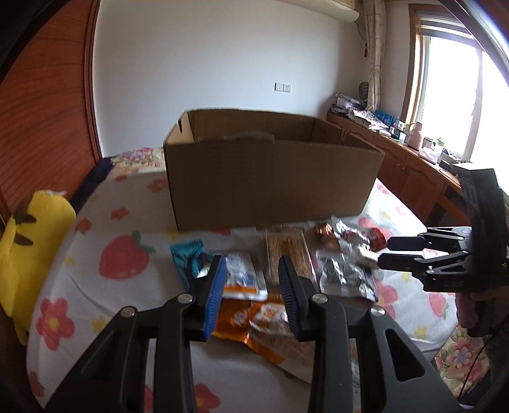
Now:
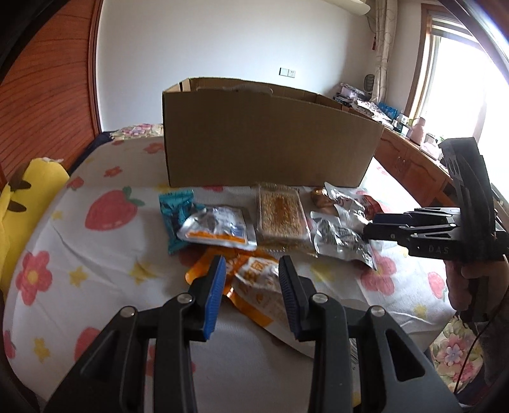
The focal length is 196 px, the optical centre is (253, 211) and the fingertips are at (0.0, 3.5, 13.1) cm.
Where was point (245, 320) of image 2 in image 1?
[261, 359]
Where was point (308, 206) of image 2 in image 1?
[313, 244]
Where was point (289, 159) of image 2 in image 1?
[292, 198]
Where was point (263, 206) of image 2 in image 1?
[270, 252]
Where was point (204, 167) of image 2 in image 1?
[210, 213]
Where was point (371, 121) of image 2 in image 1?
[370, 148]
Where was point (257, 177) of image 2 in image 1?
[263, 217]
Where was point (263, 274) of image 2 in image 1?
[274, 321]
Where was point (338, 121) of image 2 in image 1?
[339, 157]
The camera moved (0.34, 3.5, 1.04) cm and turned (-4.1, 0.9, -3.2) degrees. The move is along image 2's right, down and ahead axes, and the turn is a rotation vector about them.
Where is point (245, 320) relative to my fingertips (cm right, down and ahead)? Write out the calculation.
Same point in image 1: (261, 359)
Lens distortion: too large to triangulate
Depth ≈ 12.9 cm
Right of the camera ≈ -0.5 cm
Down from the camera ≈ 8.1 cm
Offset = (right, down, depth) − fingertips = (-0.5, 8.1, 12.9) − (0.0, 3.5, 13.1) = (-0.5, 4.6, -0.2) cm
Between the fingers? no
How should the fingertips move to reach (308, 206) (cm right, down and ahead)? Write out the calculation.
Same point in image 1: (313, 244)
Lens distortion: small
Corrected for the turn = (313, 244) rotated by (4.1, -0.9, 3.2) degrees = (308, 233)
Parallax in y = 233 − 206 = 27 px
Pixels from centre = 233 − 211 = 22 px
Depth = (focal length × move down − pixels from centre × move ahead) ÷ parallax = (196 × 3.5 − 22 × 1.04) ÷ 27 = (686 − 22.88) ÷ 27 = 663.12 ÷ 27 = 24.6 cm
Right of the camera ≈ 7.1 cm
Down from the camera ≈ -0.6 cm
Offset = (right, down, depth) − fingertips = (7.1, -0.6, 24.6) − (0.0, 3.5, 13.1) = (7.1, -4.1, 11.5) cm
Between the fingers? no
